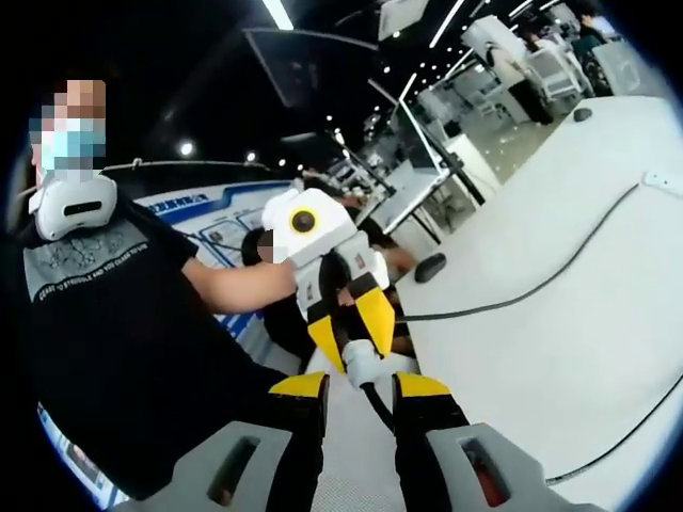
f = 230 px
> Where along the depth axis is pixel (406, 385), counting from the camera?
Approx. 9 cm
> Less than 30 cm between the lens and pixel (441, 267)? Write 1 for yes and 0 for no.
0
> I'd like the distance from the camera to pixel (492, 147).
Approx. 278 cm
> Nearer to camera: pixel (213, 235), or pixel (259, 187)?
Pixel (213, 235)
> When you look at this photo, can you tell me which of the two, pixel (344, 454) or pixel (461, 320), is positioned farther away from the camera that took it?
Pixel (461, 320)
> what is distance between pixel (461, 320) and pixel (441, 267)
Approx. 19 cm
